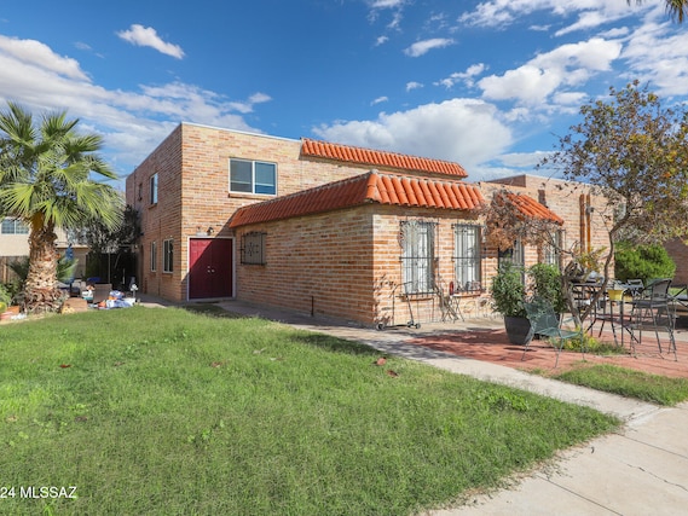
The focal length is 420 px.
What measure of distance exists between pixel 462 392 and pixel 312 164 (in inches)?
537

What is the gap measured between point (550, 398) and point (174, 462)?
3.61m

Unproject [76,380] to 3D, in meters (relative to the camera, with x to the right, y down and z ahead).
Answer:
(-3.27, 1.49, 5.23)

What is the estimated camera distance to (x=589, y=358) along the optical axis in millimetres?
6168

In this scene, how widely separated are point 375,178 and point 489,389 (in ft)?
18.0

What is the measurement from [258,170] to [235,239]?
8.99 feet

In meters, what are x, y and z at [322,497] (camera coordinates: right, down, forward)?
(-0.13, 1.46, 2.55)

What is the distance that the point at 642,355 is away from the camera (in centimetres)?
626

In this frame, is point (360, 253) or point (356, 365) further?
point (360, 253)

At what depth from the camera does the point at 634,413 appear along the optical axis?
3935 mm

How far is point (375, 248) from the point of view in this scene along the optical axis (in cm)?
873

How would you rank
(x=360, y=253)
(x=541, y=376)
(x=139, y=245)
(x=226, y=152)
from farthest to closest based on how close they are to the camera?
(x=139, y=245) → (x=226, y=152) → (x=360, y=253) → (x=541, y=376)

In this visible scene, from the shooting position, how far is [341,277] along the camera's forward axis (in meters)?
9.72

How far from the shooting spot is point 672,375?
16.9 feet

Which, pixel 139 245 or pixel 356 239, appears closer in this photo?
pixel 356 239

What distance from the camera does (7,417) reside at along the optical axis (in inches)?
156

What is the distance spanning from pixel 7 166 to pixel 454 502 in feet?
45.6

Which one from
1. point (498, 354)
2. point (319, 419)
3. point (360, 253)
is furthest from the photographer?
point (360, 253)

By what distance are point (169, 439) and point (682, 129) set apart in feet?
23.4

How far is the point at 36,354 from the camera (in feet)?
21.7

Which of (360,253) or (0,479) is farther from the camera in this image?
(360,253)

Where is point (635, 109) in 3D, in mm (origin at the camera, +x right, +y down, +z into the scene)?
(4201, -2145, 5880)

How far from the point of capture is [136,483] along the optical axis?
8.93 ft
